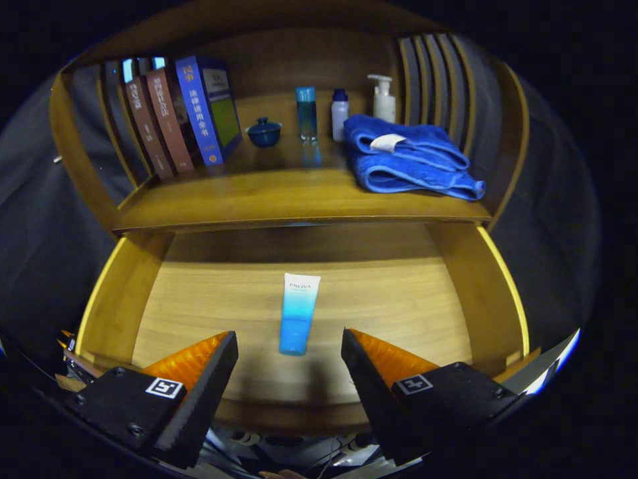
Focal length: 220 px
* **farther target (the blue-and-white squeeze tube at (298, 314), the point at (369, 265)):** the point at (369, 265)
* **more remote of the point at (219, 178) and the point at (354, 140):** the point at (219, 178)
* **the pulled-out wooden drawer at (125, 299) depth (from camera):** 8.0 inches
* **3D dist the point at (354, 140) to the pulled-out wooden drawer at (125, 299):** 15.3 inches
* **lens-to-point at (349, 167) distance:** 11.6 inches
* **true distance the blue-and-white squeeze tube at (298, 314) to the point at (185, 176):** 12.4 inches
* **depth reading for the point at (170, 208):** 9.3 inches
* **depth of the point at (185, 176):** 12.2 inches
